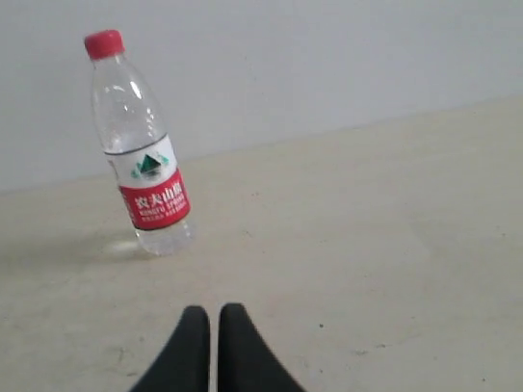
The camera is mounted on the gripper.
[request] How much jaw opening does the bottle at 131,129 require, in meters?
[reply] My estimate is 0.060 meters.
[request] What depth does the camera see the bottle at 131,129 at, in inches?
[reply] The depth is 17.0 inches.
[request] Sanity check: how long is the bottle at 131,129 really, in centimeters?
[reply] close to 21.9 centimeters
